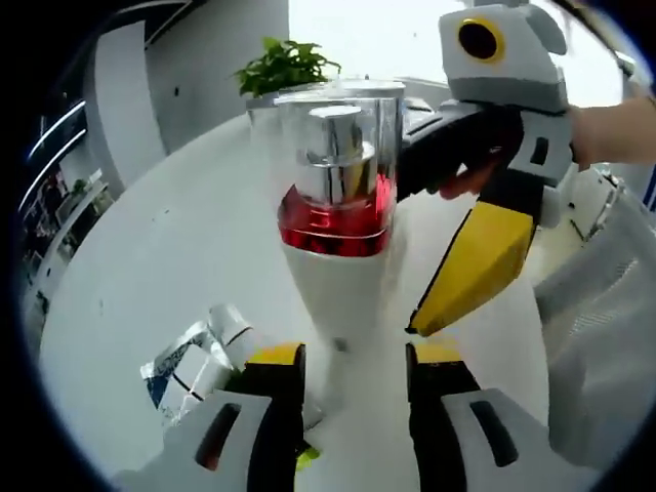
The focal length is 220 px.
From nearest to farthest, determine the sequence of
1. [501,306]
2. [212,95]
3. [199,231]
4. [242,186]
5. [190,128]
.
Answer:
[501,306] → [199,231] → [242,186] → [212,95] → [190,128]

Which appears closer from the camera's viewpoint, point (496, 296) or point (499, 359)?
point (499, 359)

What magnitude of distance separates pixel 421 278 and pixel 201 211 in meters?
0.346

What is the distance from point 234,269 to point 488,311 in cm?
26.7

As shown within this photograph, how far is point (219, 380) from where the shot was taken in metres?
0.117

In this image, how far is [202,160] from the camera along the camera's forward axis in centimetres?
49.5

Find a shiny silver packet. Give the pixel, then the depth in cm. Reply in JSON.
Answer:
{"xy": [195, 359], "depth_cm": 11.8}

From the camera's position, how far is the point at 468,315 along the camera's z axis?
0.171 metres

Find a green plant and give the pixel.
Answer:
(284, 66)

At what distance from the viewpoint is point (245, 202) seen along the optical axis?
12.03 inches

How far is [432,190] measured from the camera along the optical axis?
123mm

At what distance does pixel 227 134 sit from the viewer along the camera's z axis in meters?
0.683

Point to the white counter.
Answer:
(153, 267)

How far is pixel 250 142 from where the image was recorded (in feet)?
1.758

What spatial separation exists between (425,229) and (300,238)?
0.216 meters

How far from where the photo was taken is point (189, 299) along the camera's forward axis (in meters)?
0.187

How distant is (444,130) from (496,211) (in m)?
0.064

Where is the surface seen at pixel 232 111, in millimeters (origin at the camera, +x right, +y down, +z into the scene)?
(-1318, -1604, 1819)

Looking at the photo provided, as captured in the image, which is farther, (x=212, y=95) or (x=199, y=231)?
(x=212, y=95)

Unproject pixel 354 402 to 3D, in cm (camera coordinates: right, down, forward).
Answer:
(0.4, 10.8, 12.9)
